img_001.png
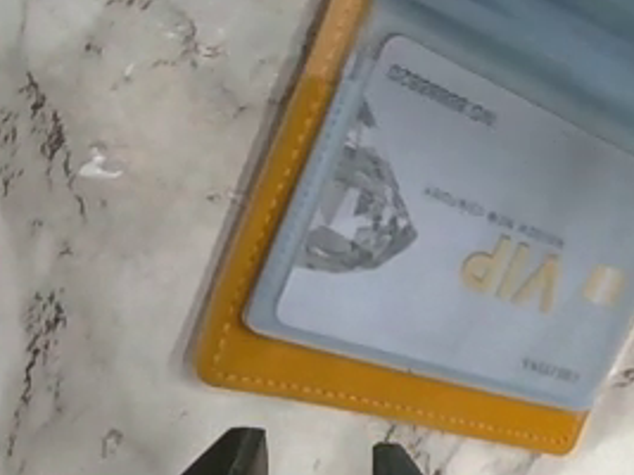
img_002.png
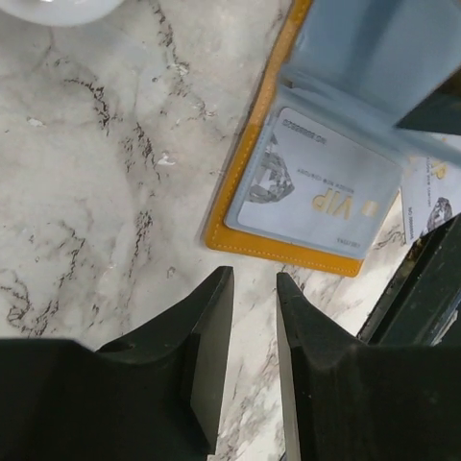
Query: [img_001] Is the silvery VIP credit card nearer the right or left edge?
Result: Right.
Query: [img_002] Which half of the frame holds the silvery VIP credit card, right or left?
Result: Right.
